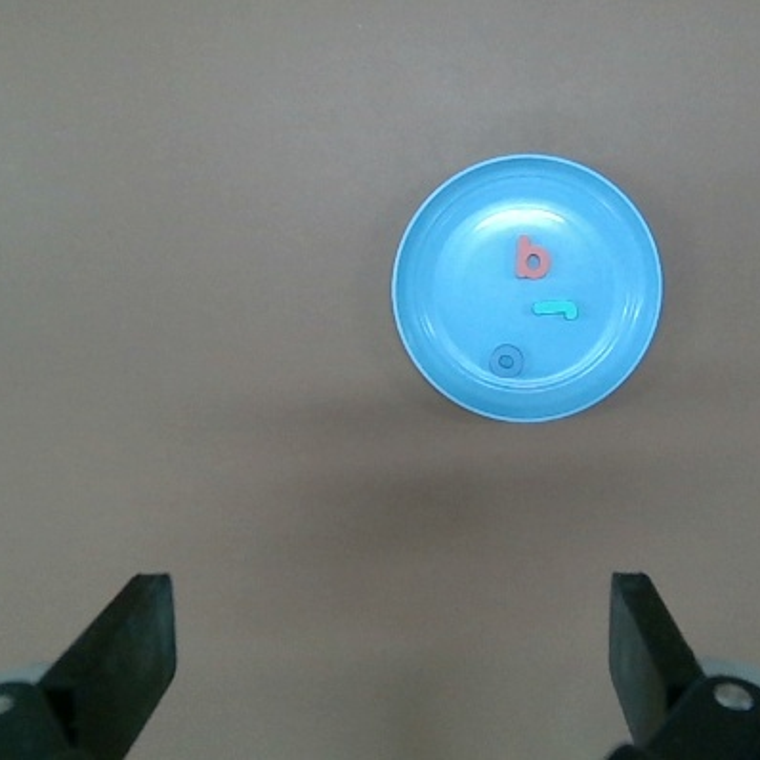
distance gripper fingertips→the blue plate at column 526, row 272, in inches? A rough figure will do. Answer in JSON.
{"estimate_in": 16}
